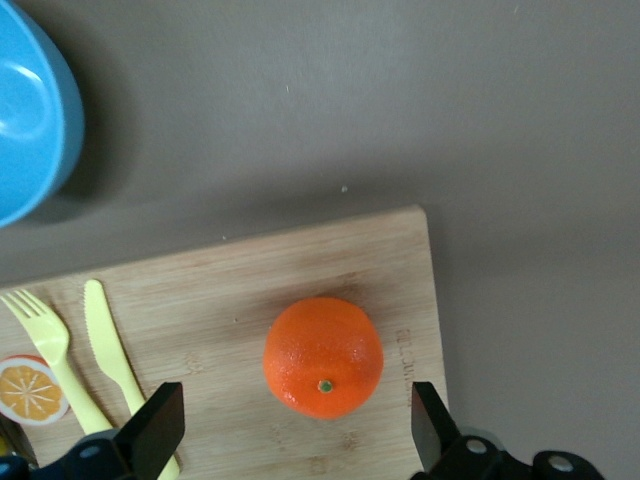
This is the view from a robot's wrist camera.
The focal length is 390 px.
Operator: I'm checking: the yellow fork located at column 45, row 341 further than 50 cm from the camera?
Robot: nope
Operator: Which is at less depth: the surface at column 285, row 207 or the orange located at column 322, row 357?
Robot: the orange located at column 322, row 357
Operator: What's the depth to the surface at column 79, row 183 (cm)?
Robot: 25.4 cm
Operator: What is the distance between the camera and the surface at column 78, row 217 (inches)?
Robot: 10.2 in
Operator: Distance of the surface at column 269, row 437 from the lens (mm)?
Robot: 301 mm
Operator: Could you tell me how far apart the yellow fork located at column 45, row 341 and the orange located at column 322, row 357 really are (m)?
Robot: 0.198 m
